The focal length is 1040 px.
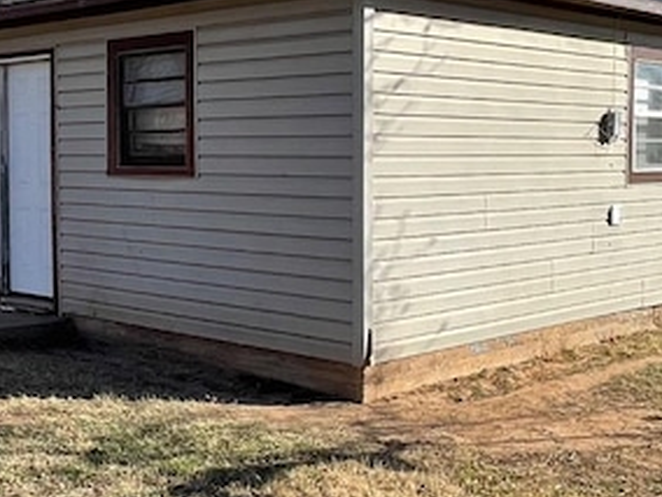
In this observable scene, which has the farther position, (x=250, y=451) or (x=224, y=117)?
(x=224, y=117)

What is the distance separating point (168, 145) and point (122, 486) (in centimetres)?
348

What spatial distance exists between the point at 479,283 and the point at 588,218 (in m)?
1.58

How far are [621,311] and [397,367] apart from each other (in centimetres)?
302

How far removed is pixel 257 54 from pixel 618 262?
383 centimetres

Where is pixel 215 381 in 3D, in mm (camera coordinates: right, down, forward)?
(-775, 884, 6954)

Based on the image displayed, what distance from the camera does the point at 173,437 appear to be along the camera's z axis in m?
5.43

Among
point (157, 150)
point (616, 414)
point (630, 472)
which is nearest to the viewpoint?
point (630, 472)

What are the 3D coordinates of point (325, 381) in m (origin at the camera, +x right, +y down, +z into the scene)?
(-0.04, 0.84, 6.65)

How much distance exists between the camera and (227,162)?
707cm

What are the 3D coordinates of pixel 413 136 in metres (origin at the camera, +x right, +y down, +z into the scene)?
(0.52, -0.72, 6.75)

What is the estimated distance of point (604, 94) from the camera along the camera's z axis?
8681mm

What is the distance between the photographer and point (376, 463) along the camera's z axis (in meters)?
5.14

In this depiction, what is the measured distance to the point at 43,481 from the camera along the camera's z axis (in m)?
4.62

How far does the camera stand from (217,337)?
23.8 ft

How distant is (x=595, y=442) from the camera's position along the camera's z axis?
229 inches

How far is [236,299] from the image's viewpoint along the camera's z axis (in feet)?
23.4

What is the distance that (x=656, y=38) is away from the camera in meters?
9.24

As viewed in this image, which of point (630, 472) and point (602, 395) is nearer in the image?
point (630, 472)

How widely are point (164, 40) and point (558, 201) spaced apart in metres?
3.24

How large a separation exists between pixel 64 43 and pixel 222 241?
2.34 meters

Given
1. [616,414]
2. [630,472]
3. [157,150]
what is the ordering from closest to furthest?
[630,472] → [616,414] → [157,150]
